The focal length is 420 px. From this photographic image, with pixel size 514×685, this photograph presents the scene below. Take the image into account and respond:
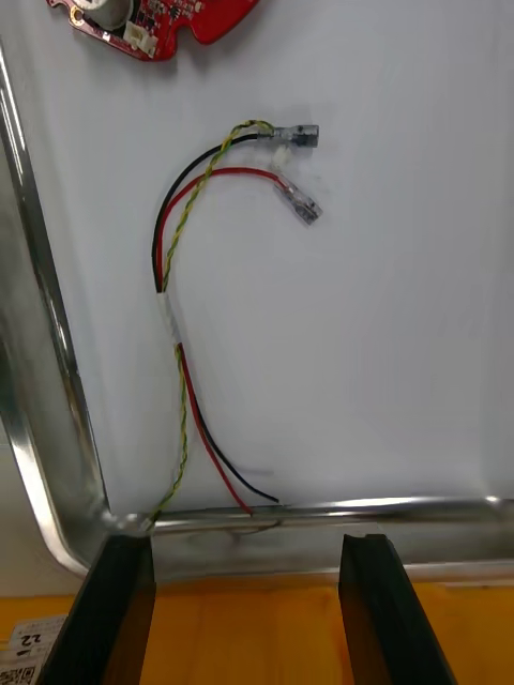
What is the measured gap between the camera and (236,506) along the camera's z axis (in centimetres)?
22.0

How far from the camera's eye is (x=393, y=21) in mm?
147

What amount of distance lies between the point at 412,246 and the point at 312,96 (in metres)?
0.070

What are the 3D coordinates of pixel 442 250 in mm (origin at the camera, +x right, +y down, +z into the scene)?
(80, -38, 173)

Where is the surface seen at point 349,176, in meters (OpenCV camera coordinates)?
(0.040, -0.065, 0.165)

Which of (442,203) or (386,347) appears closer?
(442,203)

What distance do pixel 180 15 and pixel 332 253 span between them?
0.099 metres

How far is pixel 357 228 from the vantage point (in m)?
0.171

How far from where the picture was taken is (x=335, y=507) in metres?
0.217

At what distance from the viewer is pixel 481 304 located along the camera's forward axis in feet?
0.592

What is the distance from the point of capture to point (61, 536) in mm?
197

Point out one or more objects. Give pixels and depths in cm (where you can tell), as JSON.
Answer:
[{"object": "cable", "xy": [170, 318]}, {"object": "board", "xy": [150, 27], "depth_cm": 14.1}]

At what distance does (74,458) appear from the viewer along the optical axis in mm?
203

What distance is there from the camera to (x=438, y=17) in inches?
5.75

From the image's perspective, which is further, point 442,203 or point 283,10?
point 442,203

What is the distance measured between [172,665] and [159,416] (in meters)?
0.123

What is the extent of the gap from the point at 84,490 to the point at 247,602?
0.116 metres
